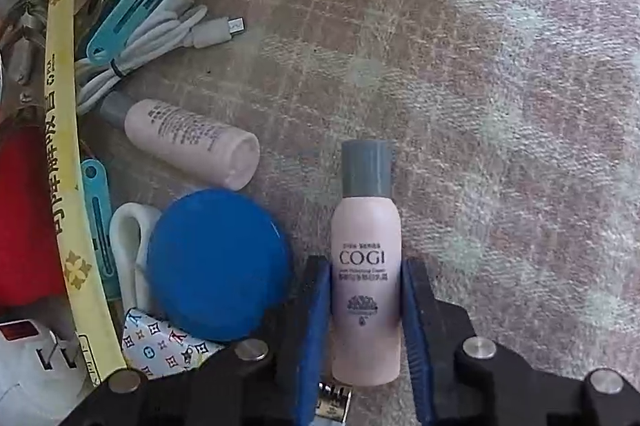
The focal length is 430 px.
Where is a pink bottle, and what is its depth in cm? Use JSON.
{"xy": [365, 219], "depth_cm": 11.6}
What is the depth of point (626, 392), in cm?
6.0
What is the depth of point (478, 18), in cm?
13.8
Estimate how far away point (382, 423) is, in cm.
12.1
